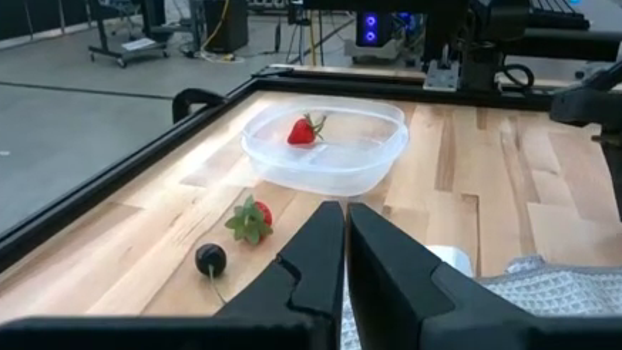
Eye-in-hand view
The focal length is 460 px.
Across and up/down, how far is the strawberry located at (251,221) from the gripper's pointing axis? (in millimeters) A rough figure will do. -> Left by 54mm, then down by 145mm
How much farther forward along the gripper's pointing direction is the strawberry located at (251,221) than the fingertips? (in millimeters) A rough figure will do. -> 253mm
